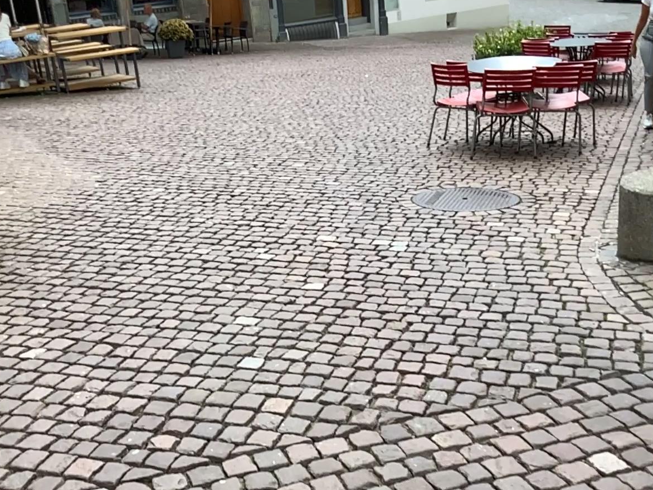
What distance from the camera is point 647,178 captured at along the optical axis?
4.64m

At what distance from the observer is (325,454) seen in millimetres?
2798

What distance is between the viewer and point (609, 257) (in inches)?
186

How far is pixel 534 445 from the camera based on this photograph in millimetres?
2798

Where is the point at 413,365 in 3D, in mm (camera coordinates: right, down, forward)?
(336, 471, 3429)

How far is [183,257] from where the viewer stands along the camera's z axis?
195 inches

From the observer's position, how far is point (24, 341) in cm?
383

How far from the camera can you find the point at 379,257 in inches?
191

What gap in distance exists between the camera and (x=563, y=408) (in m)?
3.05

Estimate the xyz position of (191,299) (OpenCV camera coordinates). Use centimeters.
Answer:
(-65, 26, 427)

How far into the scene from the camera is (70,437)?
297 centimetres

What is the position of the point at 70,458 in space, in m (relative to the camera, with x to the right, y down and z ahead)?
(-0.83, 0.69, 2.84)

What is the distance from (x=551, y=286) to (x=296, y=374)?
5.04 feet
